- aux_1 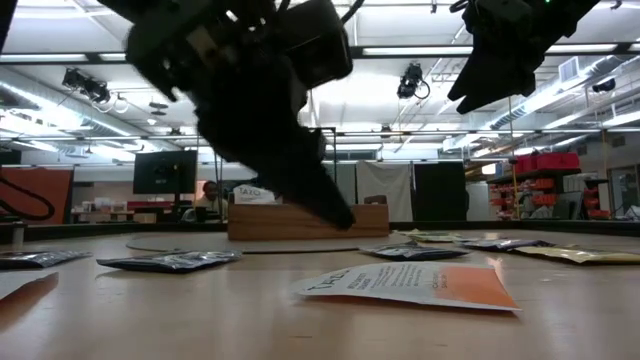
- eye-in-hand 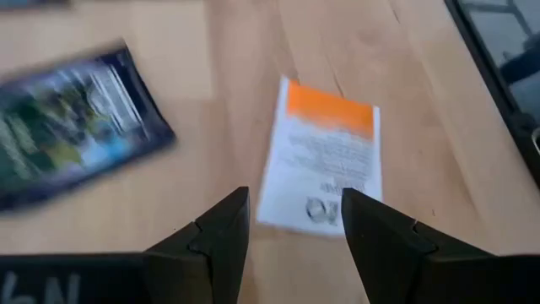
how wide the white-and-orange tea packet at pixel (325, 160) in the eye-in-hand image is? 2.7 inches
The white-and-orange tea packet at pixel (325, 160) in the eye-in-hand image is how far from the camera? 6.0 inches
